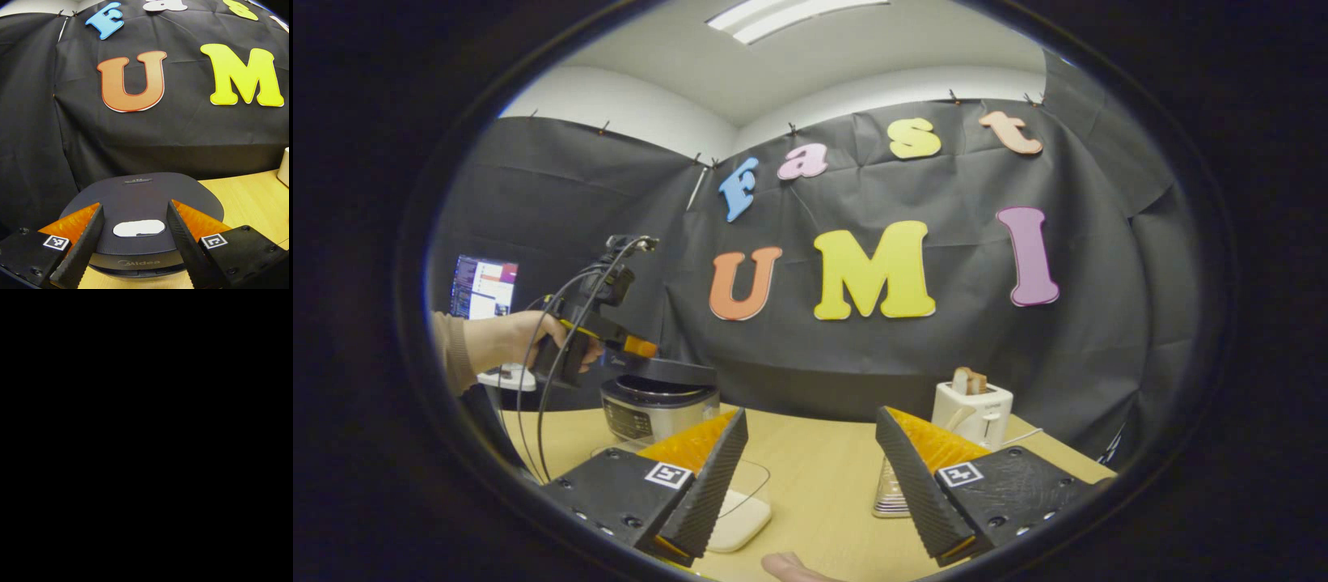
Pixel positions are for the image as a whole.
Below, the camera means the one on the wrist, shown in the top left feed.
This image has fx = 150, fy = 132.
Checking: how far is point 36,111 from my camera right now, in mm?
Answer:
536 mm
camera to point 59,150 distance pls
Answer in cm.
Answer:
64.2 cm
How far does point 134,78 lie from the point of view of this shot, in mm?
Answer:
519 mm
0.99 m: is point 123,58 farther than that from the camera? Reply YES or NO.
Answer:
NO
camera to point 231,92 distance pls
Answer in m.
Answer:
0.419 m
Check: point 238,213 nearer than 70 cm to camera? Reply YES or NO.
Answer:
YES
